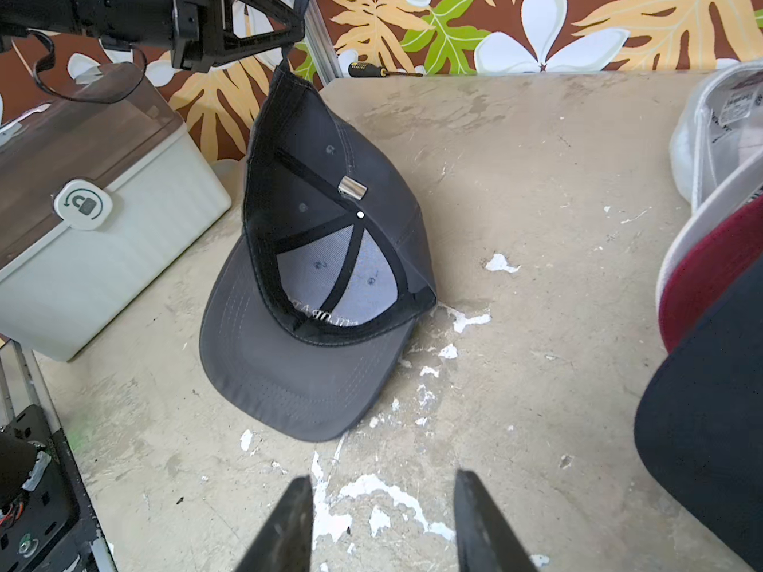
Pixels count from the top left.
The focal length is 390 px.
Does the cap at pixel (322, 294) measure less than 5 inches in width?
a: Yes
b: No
b
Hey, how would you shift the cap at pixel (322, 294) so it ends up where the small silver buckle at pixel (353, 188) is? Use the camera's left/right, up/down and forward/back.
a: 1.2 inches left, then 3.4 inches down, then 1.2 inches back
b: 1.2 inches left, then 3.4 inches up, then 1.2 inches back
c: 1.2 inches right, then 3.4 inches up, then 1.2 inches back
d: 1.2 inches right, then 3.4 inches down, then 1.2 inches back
c
